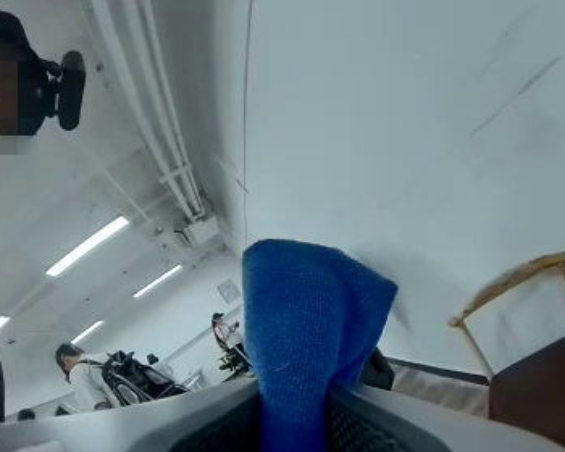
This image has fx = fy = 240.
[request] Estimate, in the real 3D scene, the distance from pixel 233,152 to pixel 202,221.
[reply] Roughly 214 cm.
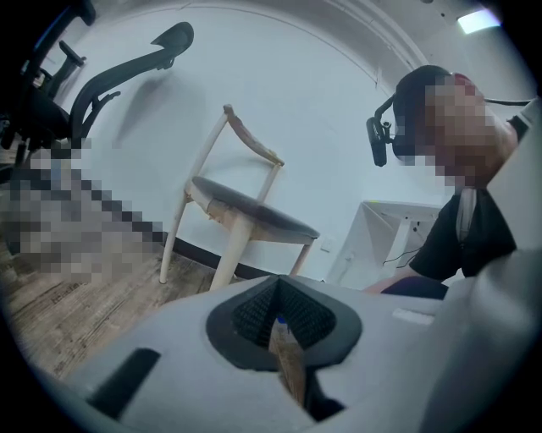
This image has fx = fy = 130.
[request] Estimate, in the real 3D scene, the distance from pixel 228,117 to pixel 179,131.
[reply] Roughly 41 cm.
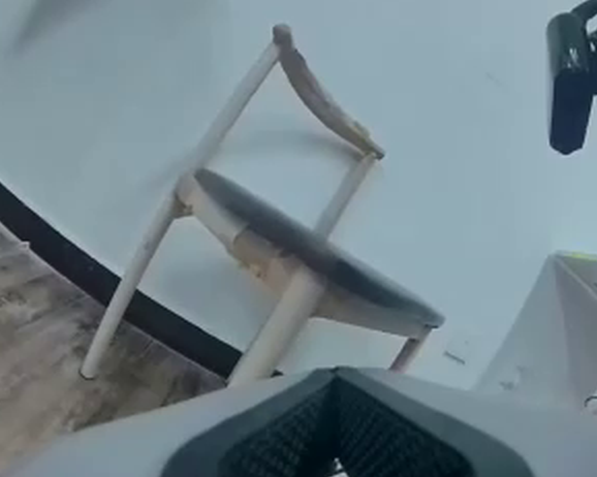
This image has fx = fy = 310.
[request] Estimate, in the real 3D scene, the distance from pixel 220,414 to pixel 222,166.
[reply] Roughly 68 cm.
